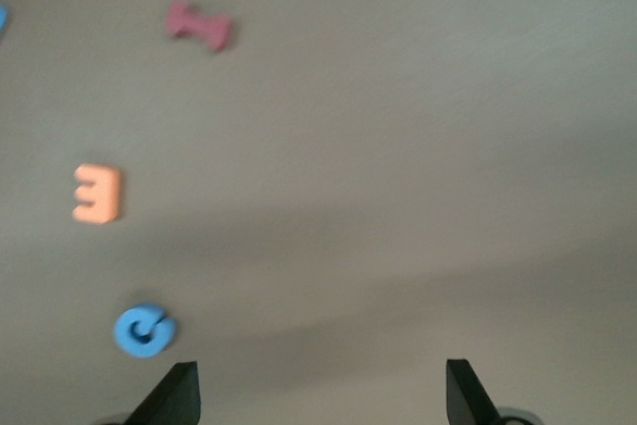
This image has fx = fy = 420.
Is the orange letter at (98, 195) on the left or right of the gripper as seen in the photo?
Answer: left
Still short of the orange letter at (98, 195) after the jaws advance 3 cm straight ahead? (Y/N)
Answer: Y
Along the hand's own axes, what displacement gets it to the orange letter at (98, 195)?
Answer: left: 13.2 cm, up: 6.3 cm and forward: 8.3 cm
